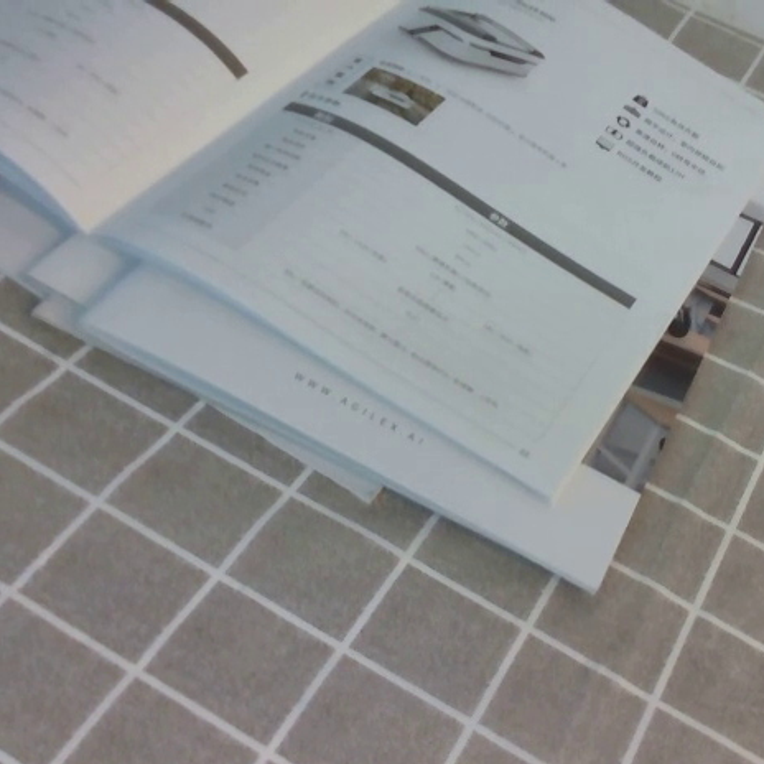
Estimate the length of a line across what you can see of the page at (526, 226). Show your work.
Actual size ~ 20.0 cm
Endpoints: (305, 87), (670, 317)
Size in the image = sqrt((670 - 305)**2 + (317 - 87)**2) = 431 px
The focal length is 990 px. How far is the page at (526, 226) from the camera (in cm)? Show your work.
Distance = focal length * actual size / size in the image = 990 * 20.0 / 431 = 45.9 cm
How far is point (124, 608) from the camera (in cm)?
31.8
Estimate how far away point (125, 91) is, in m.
0.418
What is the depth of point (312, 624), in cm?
32.7
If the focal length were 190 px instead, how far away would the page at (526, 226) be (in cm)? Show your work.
Distance = focal length * actual size / size in the image = 190 * 20.0 / 431 = 8.8 cm
